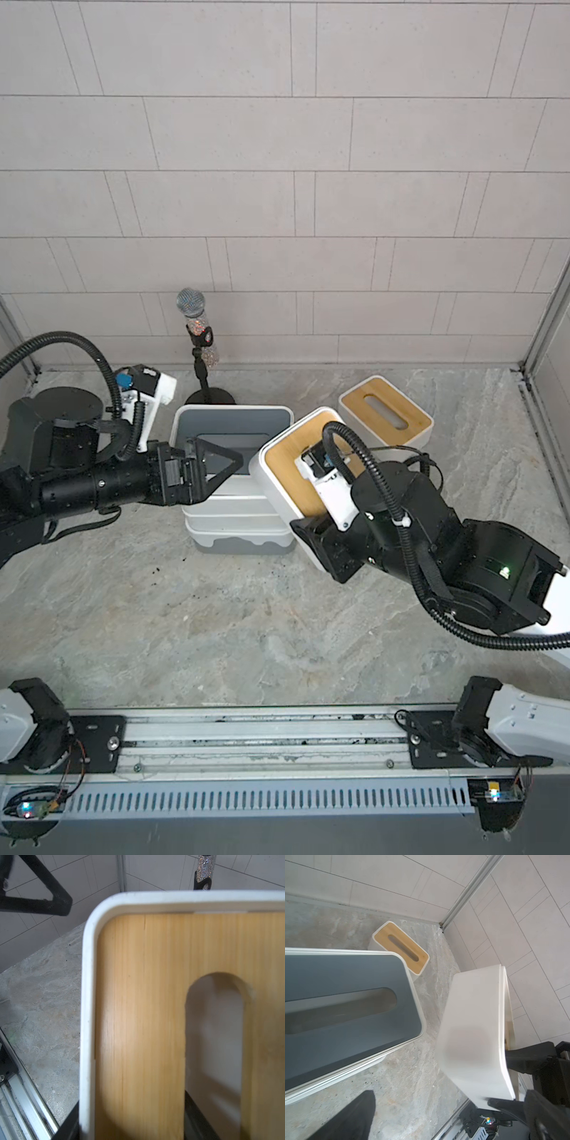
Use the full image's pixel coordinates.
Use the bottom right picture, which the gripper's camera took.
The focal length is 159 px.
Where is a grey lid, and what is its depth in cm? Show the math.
Pixel: (328, 978)
Opposite edges: (325, 955), (326, 1073)
Span in the image = sqrt((326 - 325)**2 + (1073 - 955)**2) = 118 px
Actual span ~ 11.4 cm
Depth = focal length * actual span / span in the image = 159 * 11.4 / 118 = 15.4 cm
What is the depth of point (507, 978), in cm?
72.3
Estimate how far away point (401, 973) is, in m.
0.227
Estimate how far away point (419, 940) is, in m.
0.681
